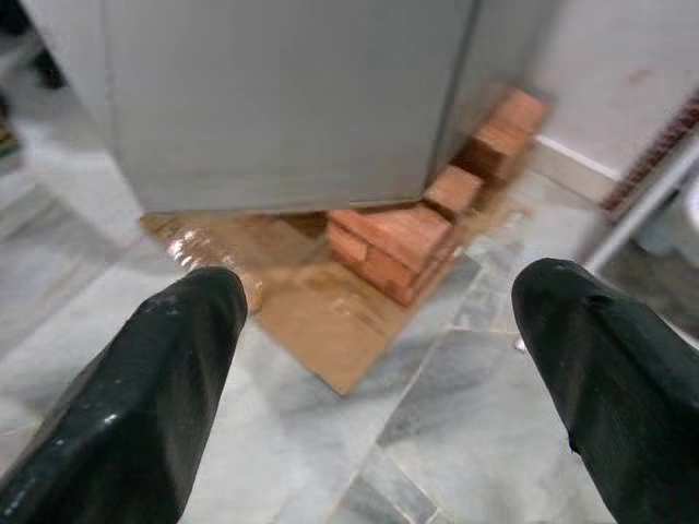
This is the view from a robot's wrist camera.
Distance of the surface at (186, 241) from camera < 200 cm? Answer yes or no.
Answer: Yes.
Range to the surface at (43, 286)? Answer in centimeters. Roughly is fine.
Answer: 85 cm.
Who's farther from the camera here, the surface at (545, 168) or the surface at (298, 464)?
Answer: The surface at (545, 168).
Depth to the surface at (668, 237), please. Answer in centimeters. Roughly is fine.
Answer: 85 cm.
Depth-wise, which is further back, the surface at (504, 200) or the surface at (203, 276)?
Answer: The surface at (504, 200).
